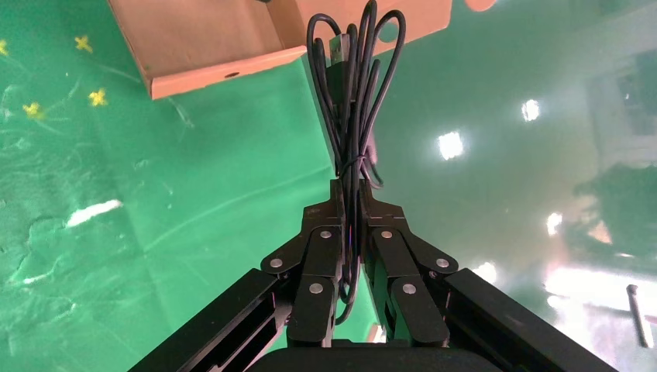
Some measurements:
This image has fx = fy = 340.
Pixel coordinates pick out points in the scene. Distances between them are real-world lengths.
Q1. Please give distance of the point at [48, 46] from the point at [202, 27].
A1. roughly 0.145 m

Q2. How far from the camera would you say the point at [71, 304] is?
A2. roughly 0.316 m

Q3. I'm trying to figure out if the point at [286, 107] or the point at [54, 36] is closer to the camera. Which?
A3. the point at [54, 36]

Q4. Check whether the point at [202, 27] lies at a greater depth than the point at [48, 46].
A4. yes

Q5. distance camera the point at [268, 39]
A5. roughly 0.424 m

Q6. Say the depth of the point at [236, 162].
A6. roughly 0.398 m

Q7. Say how far the point at [286, 107] is from the point at [54, 36].
A7. roughly 0.237 m

Q8. I need the actual distance from the point at [236, 162] to the point at [71, 304], not the on-screen one.
A8. roughly 0.211 m

